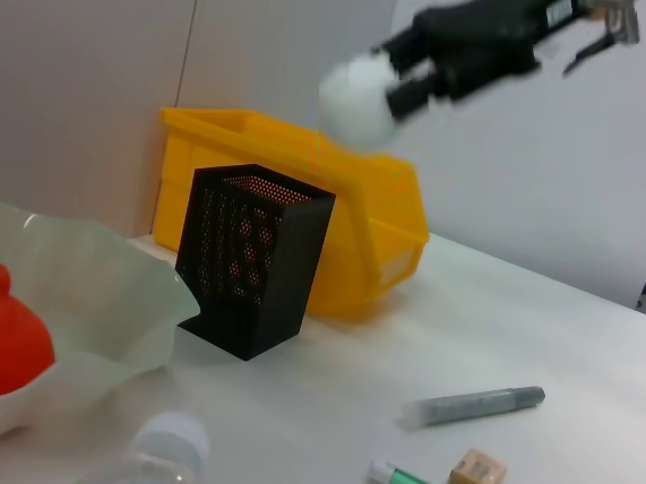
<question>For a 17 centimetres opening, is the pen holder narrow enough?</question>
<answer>yes</answer>
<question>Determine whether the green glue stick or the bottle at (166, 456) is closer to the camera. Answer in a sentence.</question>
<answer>Pretty sure it's the bottle.</answer>
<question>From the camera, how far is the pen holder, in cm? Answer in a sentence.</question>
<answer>It's roughly 43.1 centimetres from the lens.</answer>
